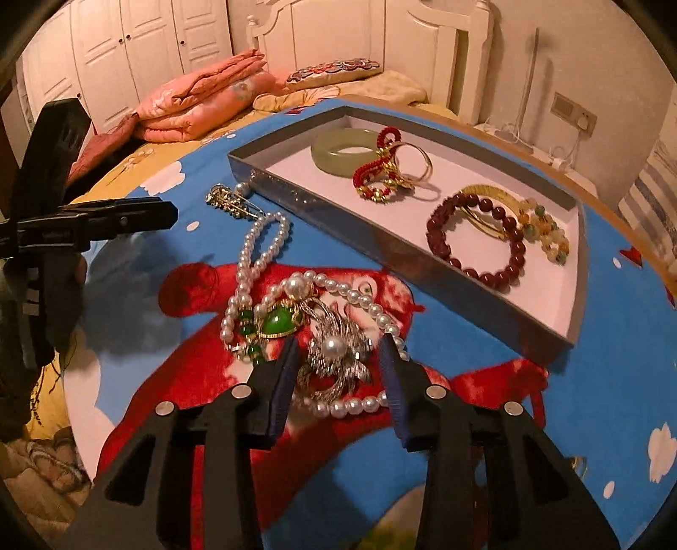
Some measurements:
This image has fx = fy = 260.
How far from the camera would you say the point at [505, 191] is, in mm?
About 187 mm
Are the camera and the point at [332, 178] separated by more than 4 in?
Yes
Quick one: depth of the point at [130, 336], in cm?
About 13 cm
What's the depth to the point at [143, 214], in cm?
About 12 cm
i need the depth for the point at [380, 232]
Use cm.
About 14 cm
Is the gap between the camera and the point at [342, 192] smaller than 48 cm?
Yes
